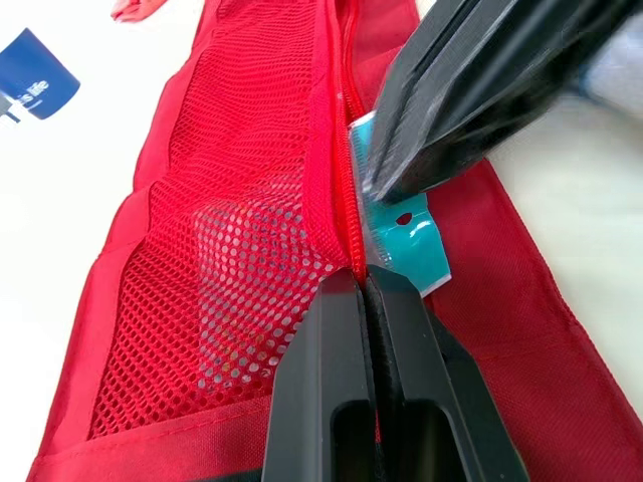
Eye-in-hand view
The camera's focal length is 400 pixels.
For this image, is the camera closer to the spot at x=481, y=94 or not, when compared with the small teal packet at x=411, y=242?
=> yes
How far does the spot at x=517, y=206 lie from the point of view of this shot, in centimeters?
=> 11.4 centimeters
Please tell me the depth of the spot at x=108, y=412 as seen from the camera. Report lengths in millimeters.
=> 122 millimeters
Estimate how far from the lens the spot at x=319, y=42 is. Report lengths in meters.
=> 0.169 meters
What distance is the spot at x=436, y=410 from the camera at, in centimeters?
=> 5.7 centimeters
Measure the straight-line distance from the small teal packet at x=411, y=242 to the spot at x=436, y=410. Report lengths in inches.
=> 2.0 inches
